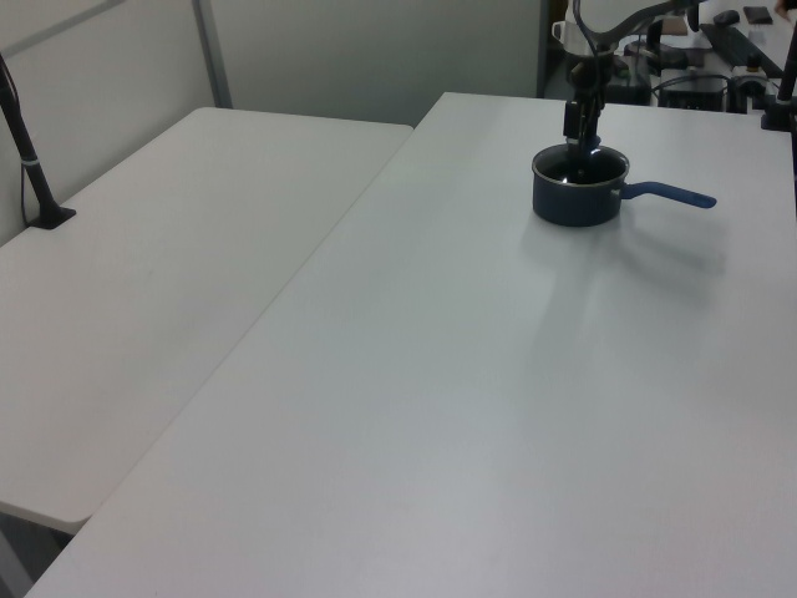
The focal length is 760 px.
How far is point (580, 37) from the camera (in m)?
1.199
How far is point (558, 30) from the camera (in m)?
1.266
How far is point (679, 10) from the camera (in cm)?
100.3
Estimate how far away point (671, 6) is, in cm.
100.4
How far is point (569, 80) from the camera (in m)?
1.260
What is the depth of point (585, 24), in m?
1.083
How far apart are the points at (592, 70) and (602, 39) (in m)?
0.146
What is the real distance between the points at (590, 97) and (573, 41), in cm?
10.7
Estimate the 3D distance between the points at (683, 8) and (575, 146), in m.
0.331
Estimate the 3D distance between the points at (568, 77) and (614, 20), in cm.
21.0
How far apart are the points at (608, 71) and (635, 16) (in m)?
0.206
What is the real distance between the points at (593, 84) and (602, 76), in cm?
1.8
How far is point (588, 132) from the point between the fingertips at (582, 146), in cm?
4.1
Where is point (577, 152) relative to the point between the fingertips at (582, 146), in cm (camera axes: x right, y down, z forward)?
-1.9, 2.0, -4.5
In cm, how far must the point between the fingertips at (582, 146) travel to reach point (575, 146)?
5.6
